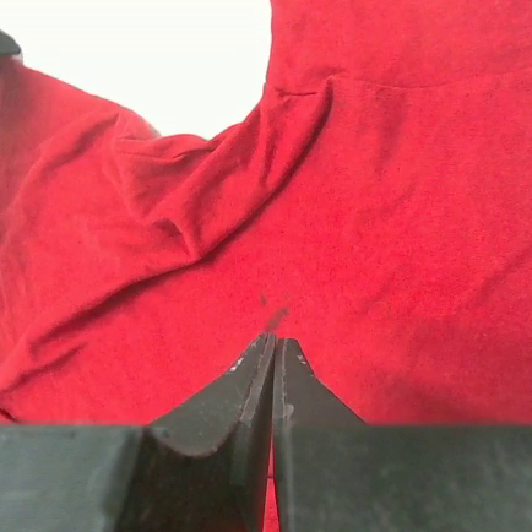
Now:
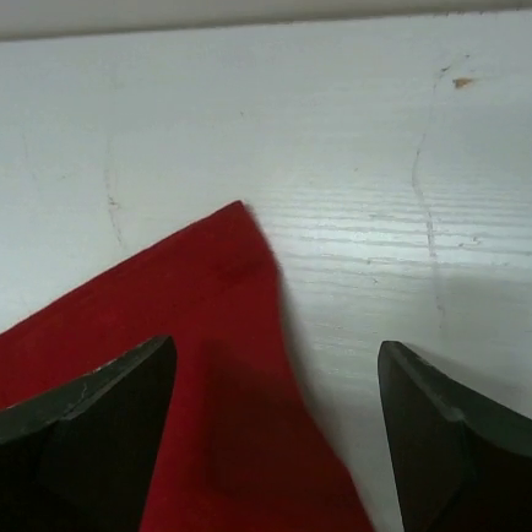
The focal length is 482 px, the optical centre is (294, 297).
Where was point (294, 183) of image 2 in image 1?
out of view
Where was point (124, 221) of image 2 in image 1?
out of view
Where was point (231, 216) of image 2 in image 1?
out of view
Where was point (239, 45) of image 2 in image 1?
out of view
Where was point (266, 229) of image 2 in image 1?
out of view
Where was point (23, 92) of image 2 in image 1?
out of view
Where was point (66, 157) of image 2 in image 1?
out of view
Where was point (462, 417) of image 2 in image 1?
on the gripper
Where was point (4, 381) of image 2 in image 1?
out of view
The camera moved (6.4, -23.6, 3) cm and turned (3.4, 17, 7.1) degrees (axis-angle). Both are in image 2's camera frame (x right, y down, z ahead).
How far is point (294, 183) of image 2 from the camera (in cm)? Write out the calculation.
In image 1: out of view, so can't triangulate
Estimated depth ≈ 16.6 cm
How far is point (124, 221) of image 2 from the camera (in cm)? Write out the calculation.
In image 1: out of view, so can't triangulate
Estimated depth ≈ 18.7 cm
